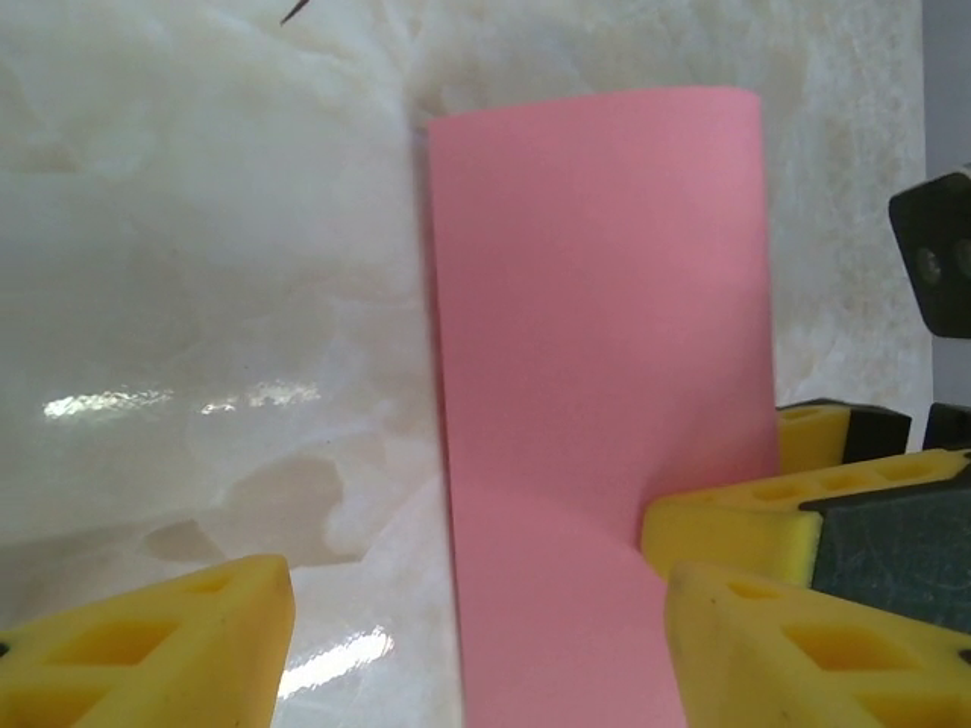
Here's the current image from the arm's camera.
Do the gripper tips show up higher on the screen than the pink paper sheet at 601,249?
no

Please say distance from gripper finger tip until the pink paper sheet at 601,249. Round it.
8 centimeters

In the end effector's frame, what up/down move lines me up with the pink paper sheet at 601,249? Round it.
up 4 centimeters

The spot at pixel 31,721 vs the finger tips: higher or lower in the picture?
lower

